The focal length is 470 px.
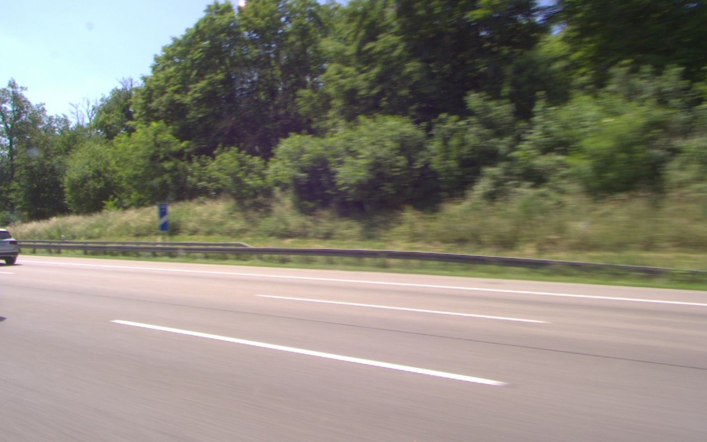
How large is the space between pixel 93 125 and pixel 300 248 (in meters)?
66.3

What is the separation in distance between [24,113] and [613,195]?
83.4m

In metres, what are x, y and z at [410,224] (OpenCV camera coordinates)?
(2.54, 0.17, 21.48)

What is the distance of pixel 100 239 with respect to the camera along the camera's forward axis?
32289 mm

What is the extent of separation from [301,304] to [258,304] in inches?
35.1

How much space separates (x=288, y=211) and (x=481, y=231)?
10790mm

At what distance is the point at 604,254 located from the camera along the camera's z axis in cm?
1692

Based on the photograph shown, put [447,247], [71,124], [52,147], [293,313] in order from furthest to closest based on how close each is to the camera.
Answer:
[71,124] > [52,147] > [447,247] > [293,313]

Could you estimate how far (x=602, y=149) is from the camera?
18.9 m

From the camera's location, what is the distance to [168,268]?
1859cm

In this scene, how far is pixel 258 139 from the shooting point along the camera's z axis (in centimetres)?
3620

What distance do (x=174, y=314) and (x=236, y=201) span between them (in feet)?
71.3

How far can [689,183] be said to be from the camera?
17849mm

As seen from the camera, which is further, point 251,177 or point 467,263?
point 251,177

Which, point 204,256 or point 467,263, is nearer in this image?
point 467,263

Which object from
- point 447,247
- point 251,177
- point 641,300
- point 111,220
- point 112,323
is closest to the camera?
point 112,323

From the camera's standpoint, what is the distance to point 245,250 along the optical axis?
22.2 metres

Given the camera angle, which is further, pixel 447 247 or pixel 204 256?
pixel 204 256

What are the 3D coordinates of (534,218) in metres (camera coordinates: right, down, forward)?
(7.18, -0.11, 19.25)

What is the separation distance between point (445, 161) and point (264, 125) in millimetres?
21164

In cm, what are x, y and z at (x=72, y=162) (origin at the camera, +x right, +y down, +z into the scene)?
(-3207, -634, 5189)

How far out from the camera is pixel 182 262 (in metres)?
22.7

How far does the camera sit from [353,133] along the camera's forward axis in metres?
24.6
